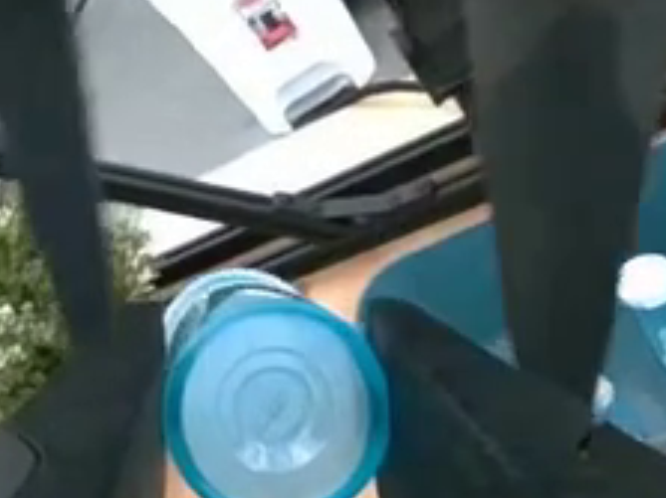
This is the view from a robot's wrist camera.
What's the camera depth reading for the spot at pixel (28, 61) in inches? Answer in JSON. Answer: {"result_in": 4.5}
What's the camera depth reading for the spot at pixel (428, 70) in inches? Answer in JSON. Answer: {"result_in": 22.9}
What's the camera depth reading for the spot at pixel (129, 117) in inches? Answer in JSON. Answer: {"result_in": 121.3}
What's the camera depth reading for the spot at pixel (551, 251) in inches? Answer in JSON. Answer: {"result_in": 5.1}
What's the camera depth reading for the spot at pixel (28, 320) in inches? Answer in JSON. Answer: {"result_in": 21.0}
What's the camera depth reading for the spot at pixel (192, 451) in inches? Answer in JSON. Answer: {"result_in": 3.7}
Can you tell how far the spot at pixel (455, 395) is from the camera in inches? Answer in JSON. Answer: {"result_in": 3.3}
